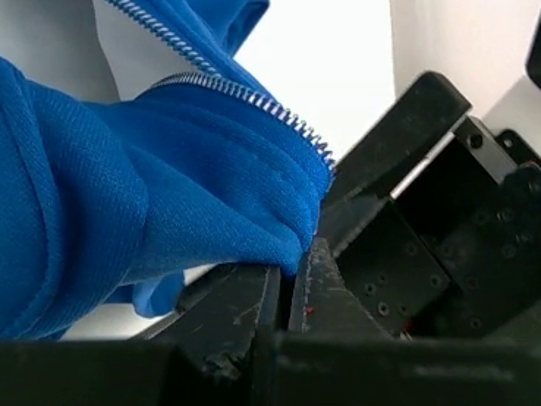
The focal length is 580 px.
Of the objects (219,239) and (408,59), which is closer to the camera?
(219,239)

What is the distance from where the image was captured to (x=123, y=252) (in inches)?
4.68

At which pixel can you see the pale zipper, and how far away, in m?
[238,93], 0.142 m

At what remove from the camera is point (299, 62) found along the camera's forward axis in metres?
0.572

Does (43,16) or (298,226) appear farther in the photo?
(43,16)

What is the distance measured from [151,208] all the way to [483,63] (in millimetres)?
704

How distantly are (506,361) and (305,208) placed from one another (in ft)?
0.322

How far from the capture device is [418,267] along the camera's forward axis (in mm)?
207

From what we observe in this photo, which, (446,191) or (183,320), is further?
(446,191)

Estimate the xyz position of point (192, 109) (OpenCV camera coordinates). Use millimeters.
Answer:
(-18, -23, 140)

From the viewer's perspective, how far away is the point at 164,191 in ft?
0.396

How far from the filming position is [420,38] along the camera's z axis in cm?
77.3

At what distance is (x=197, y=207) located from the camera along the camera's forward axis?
0.119 m

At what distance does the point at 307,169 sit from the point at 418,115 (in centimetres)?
8.7

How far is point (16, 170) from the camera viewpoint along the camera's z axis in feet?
0.388

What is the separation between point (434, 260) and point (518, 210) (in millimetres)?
34

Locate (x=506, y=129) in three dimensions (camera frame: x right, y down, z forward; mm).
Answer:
(87, -27, 204)

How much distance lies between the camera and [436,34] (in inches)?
29.81
